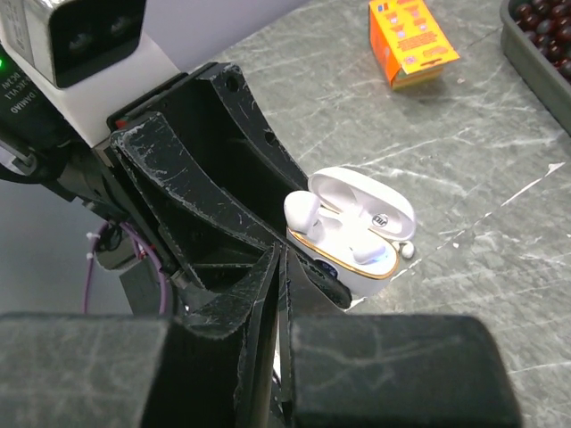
Of the orange carton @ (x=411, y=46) and the charging case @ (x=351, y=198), the manipulator's fingertips sit nearer to the charging case.
